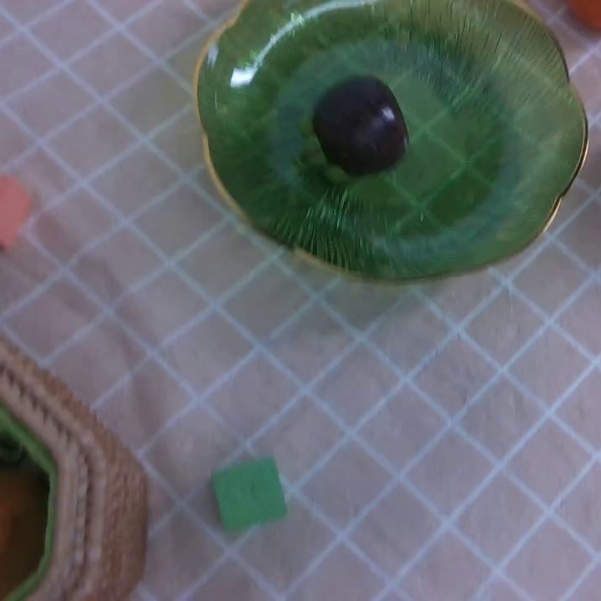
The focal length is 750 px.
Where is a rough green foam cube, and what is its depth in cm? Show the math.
Location: (249, 495)
Edge pixels: (218, 501), (280, 486)
Span in the image = √((280 - 218)² + (501 - 486)²) = 64 px
Physical span ≈ 3.3 cm
Distance = focal length × physical span / span in the image = 750 × 3.3 / 64 = 38.7 cm
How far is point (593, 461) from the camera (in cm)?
46.4
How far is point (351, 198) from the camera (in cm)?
49.8
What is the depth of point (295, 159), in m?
0.502
